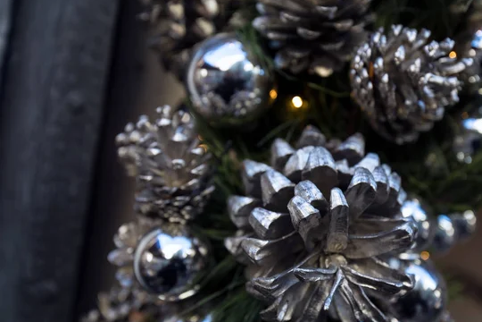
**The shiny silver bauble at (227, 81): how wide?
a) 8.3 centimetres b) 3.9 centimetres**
b

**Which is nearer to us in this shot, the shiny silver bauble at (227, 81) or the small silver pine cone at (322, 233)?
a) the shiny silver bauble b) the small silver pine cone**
b

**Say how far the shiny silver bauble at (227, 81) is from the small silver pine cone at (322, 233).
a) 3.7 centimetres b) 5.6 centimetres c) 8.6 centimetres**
c

